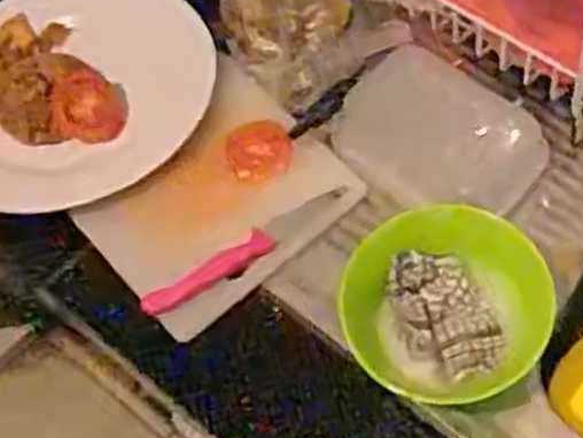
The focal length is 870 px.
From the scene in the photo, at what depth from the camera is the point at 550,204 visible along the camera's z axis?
0.71m

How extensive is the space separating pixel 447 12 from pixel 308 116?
158mm

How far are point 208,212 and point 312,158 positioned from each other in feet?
0.32

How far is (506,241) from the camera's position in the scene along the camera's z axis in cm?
65.7

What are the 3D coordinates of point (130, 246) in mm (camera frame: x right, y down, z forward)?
(-125, 20, 765)

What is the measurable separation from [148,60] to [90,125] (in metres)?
0.18

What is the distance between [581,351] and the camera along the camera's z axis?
721 mm

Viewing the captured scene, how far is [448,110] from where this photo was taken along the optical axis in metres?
0.77

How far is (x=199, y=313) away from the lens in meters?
0.75

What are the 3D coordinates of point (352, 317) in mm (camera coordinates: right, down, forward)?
(48, 74, 683)

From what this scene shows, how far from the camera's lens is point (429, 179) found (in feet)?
2.46

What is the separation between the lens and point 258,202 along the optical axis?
772 millimetres

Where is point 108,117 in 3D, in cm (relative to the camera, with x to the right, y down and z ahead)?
(-15.6, -9.2, 82.6)

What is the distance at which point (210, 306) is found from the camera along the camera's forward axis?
746 mm

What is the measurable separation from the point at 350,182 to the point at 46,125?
27.2 centimetres

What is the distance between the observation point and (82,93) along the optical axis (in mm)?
821
